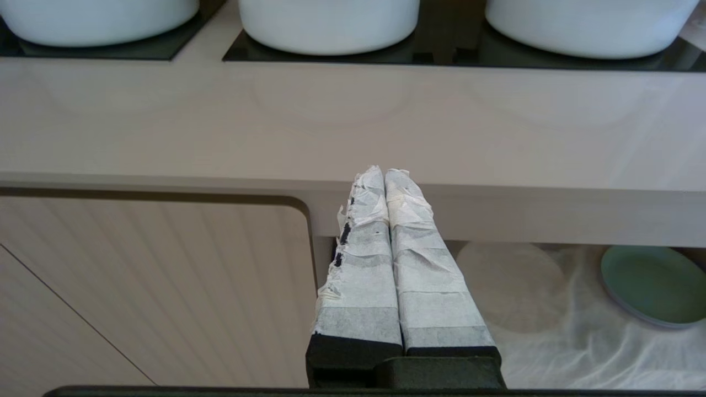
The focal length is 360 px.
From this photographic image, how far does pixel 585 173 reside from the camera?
36.8cm

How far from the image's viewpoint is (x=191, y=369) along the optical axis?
0.716m

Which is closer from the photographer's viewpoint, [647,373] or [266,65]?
[266,65]

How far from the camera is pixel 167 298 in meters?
0.515

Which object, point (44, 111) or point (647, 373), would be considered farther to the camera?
point (647, 373)

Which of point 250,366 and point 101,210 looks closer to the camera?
point 101,210

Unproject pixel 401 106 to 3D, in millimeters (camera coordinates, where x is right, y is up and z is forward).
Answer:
(59, 121, 454)

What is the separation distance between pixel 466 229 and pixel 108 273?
0.469 m

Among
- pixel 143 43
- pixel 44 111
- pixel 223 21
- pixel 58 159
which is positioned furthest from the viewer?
pixel 223 21

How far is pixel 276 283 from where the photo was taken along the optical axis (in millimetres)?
474

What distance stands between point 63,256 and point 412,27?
613mm

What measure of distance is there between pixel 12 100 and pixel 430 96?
0.543 metres

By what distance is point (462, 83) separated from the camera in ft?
1.645

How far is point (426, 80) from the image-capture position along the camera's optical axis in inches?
19.87

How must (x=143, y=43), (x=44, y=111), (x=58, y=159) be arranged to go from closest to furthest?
(x=58, y=159) → (x=44, y=111) → (x=143, y=43)

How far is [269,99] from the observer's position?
18.17 inches

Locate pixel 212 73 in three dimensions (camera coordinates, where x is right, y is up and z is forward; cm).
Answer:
(-20.7, 18.7, 51.5)

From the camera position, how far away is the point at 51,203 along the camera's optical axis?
382 mm

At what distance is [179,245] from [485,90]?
44.3 centimetres

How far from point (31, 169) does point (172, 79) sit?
212 millimetres

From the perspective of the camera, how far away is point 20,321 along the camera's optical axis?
59.1cm

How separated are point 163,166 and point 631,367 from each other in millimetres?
868

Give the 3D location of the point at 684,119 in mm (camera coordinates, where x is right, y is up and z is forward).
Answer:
(413, 103, 445)
